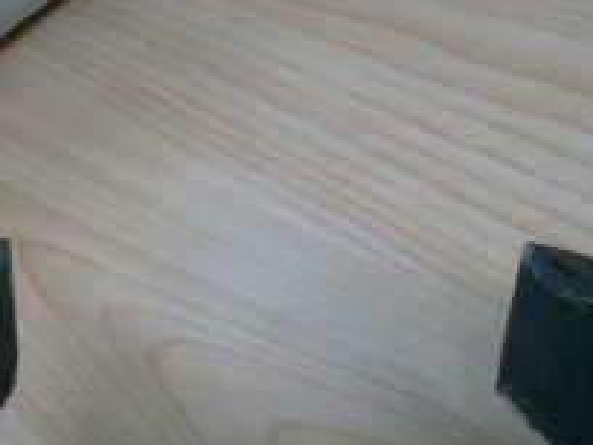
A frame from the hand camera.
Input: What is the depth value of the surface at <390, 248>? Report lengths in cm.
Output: 14.0 centimeters
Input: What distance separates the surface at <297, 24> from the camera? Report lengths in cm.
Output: 19.2 centimeters
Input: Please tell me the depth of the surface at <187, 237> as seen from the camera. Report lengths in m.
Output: 0.144 meters
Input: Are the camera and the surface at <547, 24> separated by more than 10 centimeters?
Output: yes
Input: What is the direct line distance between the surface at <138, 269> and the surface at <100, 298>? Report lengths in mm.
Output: 11 millimeters
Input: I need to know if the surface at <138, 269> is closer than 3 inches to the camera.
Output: no
